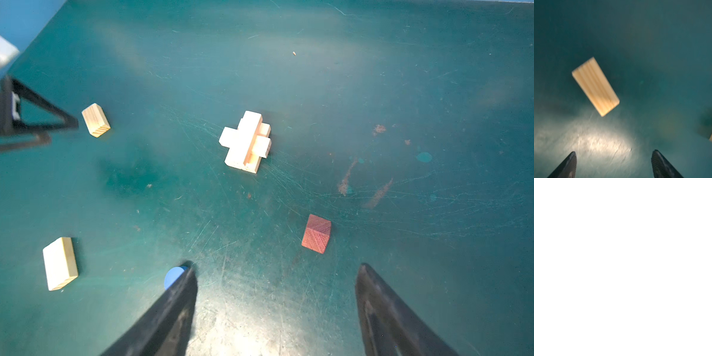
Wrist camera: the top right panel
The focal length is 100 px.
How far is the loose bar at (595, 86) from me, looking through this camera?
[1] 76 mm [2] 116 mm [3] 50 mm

2

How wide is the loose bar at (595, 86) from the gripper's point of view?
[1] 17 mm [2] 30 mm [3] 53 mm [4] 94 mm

2

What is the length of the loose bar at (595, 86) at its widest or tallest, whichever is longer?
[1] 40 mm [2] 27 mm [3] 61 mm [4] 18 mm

3

